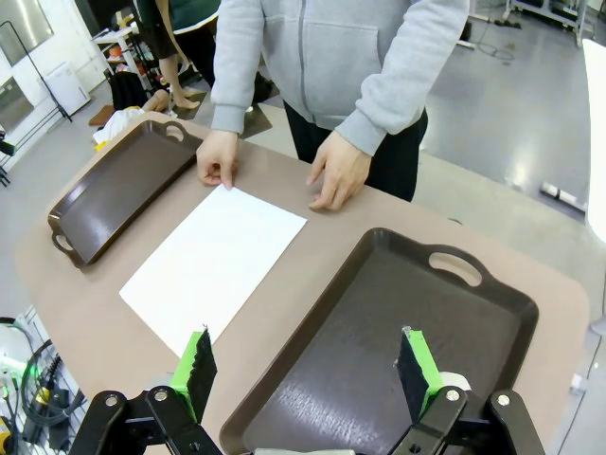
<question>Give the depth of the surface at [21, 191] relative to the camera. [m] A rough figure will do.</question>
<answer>2.5 meters</answer>
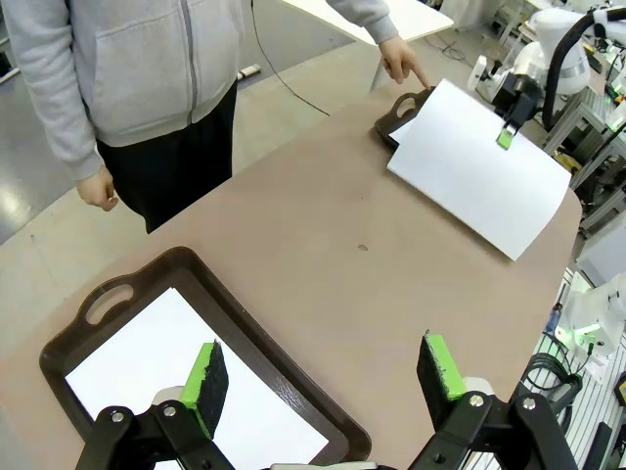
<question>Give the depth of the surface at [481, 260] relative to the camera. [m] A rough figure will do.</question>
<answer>0.6 meters</answer>
